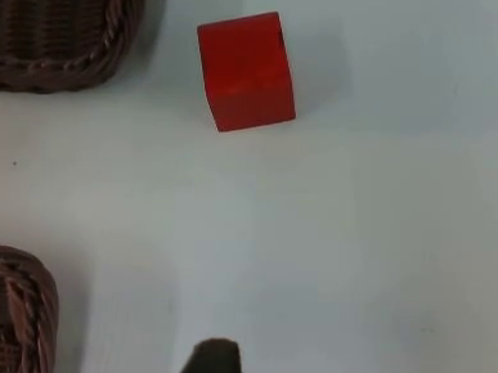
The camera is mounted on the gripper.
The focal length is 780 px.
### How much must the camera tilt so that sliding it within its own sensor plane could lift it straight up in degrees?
66

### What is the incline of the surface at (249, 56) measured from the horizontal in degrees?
1

